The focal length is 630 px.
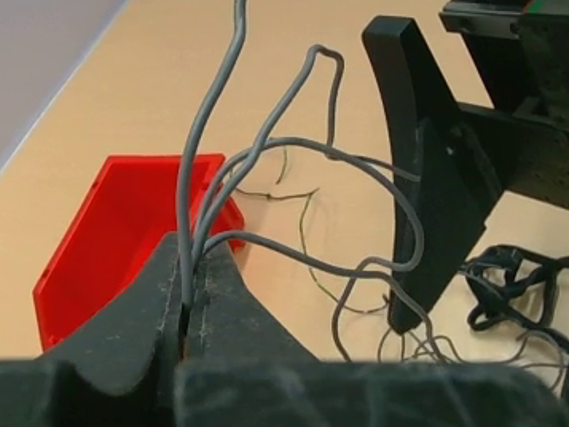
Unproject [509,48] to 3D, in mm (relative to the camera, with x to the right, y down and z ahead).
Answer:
(73, -54, 209)

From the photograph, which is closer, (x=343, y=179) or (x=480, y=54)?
(x=480, y=54)

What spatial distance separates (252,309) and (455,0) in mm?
164

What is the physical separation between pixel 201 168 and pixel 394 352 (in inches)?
8.09

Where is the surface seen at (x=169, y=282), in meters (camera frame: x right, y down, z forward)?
(-0.020, 0.012, 0.108)

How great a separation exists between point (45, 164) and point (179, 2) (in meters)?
0.304

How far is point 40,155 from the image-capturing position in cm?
71.7

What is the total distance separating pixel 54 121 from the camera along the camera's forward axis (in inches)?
29.61

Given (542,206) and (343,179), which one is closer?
(542,206)

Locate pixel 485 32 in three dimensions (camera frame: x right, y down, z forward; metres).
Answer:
(0.065, -0.059, 0.208)

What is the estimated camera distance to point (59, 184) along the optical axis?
669 mm

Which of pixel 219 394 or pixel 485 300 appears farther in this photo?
pixel 485 300

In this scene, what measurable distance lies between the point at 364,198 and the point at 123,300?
0.432m

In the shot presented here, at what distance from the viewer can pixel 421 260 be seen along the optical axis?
24.3 centimetres

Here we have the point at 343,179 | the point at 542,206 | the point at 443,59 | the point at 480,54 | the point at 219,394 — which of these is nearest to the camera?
the point at 219,394

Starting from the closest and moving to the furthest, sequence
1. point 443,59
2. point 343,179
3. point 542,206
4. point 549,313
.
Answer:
point 549,313
point 542,206
point 343,179
point 443,59

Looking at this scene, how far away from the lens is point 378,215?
1.661ft

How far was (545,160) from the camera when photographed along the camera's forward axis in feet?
0.749

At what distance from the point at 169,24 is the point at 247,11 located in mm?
116

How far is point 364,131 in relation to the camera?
0.569 metres

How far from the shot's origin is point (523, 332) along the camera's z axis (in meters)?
0.415

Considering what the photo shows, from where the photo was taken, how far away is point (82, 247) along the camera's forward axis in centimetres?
50.2

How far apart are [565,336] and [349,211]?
7.20 inches
